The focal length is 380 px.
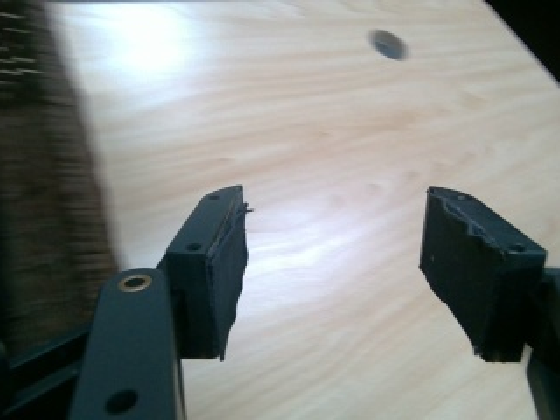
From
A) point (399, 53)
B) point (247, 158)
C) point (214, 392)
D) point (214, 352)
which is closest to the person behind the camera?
point (214, 352)

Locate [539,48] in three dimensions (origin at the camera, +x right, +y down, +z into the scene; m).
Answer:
(0.440, -0.274, 0.617)

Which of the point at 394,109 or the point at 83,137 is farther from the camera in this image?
the point at 394,109

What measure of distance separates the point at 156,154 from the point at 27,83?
10.3 centimetres

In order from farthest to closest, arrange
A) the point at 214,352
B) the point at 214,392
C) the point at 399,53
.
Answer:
the point at 399,53 → the point at 214,392 → the point at 214,352

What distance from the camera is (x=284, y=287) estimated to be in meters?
0.268

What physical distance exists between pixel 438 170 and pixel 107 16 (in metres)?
0.337

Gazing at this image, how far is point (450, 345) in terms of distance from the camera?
0.927 feet

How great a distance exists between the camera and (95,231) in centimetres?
23.9

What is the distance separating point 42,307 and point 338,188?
0.223 meters

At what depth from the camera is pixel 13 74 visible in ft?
0.923

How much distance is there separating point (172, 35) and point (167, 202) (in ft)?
0.569

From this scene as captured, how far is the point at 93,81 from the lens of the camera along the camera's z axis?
30.6 centimetres

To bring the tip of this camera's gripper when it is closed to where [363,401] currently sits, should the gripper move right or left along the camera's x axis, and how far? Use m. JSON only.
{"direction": "right", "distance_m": 0.040}

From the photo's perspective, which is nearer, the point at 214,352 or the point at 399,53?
the point at 214,352

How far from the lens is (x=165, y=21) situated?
1.176 feet

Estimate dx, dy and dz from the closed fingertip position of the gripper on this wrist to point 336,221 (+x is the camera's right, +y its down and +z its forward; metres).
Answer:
(0.031, 0.007, 0.195)

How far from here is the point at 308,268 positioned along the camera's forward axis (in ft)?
0.920

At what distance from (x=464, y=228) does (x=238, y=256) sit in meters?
0.054

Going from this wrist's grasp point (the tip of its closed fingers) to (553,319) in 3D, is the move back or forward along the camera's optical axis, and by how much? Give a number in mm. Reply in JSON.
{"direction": "back", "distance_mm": 48}

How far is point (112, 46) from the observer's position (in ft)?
1.078

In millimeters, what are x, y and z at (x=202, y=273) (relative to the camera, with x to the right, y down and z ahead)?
(-15, 12, 75)

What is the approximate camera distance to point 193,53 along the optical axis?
350 mm

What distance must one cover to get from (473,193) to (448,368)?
176mm

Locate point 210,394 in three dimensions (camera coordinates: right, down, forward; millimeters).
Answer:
(-41, 109, 226)

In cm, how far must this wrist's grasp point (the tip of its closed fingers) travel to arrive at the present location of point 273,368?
16.6
